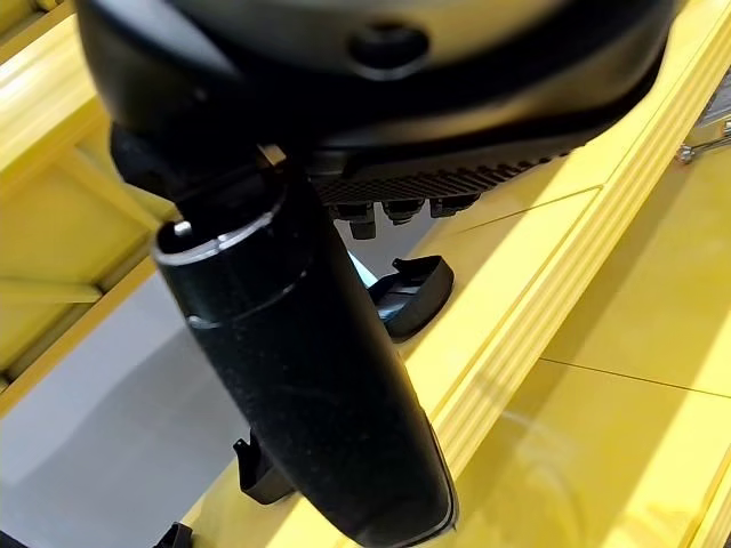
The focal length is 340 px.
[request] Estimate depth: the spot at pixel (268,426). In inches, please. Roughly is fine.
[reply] about 3 inches
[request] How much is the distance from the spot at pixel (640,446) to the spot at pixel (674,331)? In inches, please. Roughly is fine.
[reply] about 9 inches
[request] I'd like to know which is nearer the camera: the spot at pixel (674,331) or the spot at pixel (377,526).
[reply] the spot at pixel (377,526)
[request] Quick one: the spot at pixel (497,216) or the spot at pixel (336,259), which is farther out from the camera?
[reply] the spot at pixel (497,216)
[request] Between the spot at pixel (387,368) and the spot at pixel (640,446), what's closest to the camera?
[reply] the spot at pixel (387,368)
